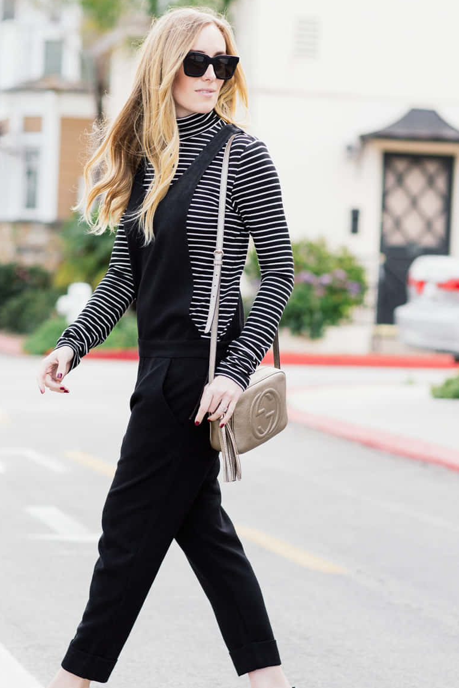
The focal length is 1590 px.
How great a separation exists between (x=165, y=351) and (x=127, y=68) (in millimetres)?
24518

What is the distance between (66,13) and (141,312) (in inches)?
1198

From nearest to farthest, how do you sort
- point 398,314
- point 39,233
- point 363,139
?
point 398,314 → point 363,139 → point 39,233

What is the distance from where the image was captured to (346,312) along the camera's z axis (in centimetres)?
2356

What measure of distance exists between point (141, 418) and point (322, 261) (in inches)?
771

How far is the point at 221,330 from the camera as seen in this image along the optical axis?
4263 mm

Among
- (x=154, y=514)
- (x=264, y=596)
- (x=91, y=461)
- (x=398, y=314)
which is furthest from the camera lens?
(x=398, y=314)

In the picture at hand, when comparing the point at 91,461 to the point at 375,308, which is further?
the point at 375,308

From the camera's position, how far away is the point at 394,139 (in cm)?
2441

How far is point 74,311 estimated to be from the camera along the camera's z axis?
2376 cm

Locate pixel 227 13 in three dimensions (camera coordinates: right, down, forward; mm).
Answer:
(-33, -5101, 24553)

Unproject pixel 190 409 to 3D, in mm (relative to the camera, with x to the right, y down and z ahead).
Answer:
(-105, 174, 4235)

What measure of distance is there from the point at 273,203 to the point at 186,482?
31.1 inches

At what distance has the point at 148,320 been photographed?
14.1 feet

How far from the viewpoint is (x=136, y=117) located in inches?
174

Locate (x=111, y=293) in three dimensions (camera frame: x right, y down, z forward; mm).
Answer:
(-338, -146, 4533)

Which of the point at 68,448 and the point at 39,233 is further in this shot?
the point at 39,233

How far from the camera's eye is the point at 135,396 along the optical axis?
4.30m

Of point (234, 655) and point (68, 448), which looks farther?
point (68, 448)

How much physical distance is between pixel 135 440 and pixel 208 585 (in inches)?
19.0

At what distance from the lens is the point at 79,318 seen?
448 cm

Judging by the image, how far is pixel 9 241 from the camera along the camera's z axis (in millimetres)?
33340

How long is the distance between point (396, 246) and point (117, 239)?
20.7 metres
